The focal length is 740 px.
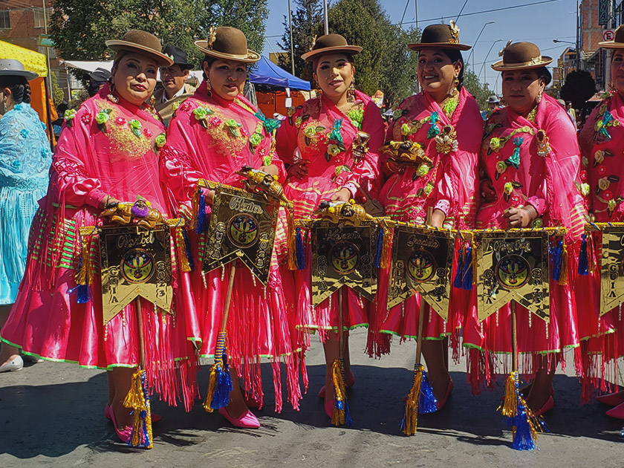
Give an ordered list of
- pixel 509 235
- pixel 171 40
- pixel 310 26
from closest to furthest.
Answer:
pixel 509 235, pixel 171 40, pixel 310 26

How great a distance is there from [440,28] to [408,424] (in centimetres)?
207

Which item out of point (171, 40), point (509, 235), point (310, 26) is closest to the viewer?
point (509, 235)

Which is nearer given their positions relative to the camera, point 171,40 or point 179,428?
point 179,428

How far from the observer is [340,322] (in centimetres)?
390

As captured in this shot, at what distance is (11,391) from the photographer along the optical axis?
4.78 metres

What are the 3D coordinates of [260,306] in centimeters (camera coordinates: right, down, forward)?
(-27, 38, 387)

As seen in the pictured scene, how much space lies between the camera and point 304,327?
386cm

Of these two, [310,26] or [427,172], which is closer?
[427,172]

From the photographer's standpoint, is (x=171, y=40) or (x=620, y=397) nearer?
(x=620, y=397)

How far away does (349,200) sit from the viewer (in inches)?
152

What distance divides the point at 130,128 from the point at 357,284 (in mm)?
1394

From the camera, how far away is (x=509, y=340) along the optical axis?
3.62 m

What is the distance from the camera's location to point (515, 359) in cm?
357

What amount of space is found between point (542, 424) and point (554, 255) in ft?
2.99

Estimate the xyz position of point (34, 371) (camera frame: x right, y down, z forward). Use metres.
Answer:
(-1.90, 0.95, 5.18)

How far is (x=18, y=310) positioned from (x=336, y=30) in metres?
29.9

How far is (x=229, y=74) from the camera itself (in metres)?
3.91

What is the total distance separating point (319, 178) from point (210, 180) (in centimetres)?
60

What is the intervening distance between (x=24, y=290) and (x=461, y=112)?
2411mm

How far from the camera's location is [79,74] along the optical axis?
20.1 metres

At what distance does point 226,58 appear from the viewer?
12.6 ft

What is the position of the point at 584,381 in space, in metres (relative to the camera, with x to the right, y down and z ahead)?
(1.41, 0.77, 3.75)
